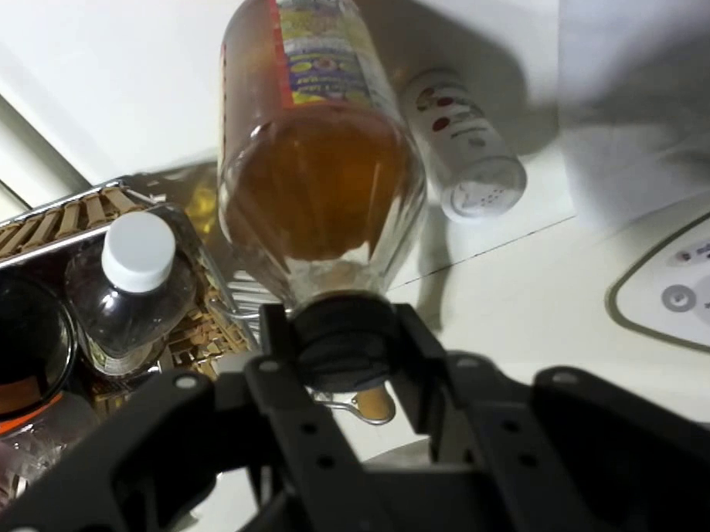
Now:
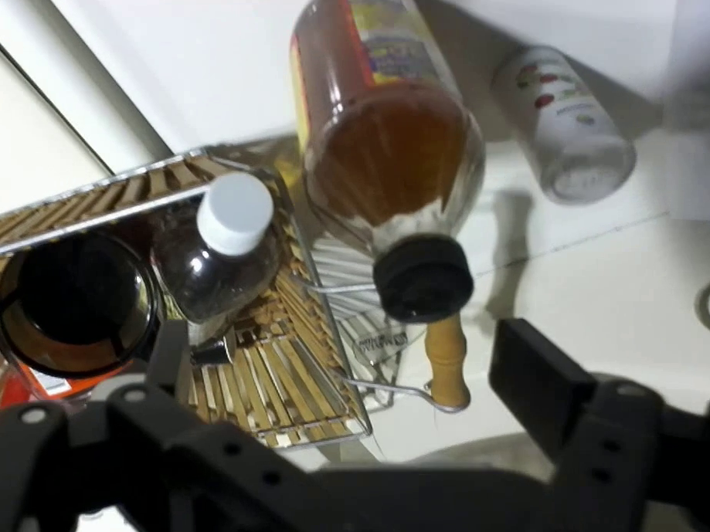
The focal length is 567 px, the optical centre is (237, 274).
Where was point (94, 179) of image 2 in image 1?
[11, 214]
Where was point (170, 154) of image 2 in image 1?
[87, 186]
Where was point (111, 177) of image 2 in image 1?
[28, 212]
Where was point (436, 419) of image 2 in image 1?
[376, 426]
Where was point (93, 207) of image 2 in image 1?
[5, 245]
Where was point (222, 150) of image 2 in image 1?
[140, 179]
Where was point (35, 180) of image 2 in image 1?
out of view
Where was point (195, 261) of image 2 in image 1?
[106, 298]
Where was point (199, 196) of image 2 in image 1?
[102, 236]
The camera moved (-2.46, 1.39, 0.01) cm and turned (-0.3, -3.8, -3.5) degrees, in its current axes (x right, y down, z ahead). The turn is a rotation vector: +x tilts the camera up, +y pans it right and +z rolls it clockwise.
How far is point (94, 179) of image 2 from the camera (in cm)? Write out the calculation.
Match in image 1: (11, 214)
Lens distortion: small
With the camera's turn undone = (11, 214) rotated by (0.3, 3.8, 3.5) degrees = (57, 200)
Disparity in x = 57 − 94 = -37 px
Pixels from centre = 57 − 237 = -180 px
Depth = (focal length × move right − pixels from centre × move ahead) ÷ disparity = (567 × (-2.46) − (-180) × 0.01) ÷ (-37) = (-1394.82 − (-1.8)) ÷ (-37) = -1393.02 ÷ (-37) = 37.6 cm
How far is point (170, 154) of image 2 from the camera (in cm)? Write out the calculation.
Match in image 1: (87, 186)
Lens distortion: small
With the camera's turn undone = (87, 186) rotated by (0.3, 3.8, 3.5) degrees = (132, 177)
Disparity in x = 132 − 170 = -38 px
Pixels from centre = 132 − 237 = -105 px
Depth = (focal length × move right − pixels from centre × move ahead) ÷ disparity = (567 × (-2.46) − (-105) × 0.01) ÷ (-38) = (-1394.82 − (-1.05)) ÷ (-38) = -1393.77 ÷ (-38) = 36.7 cm
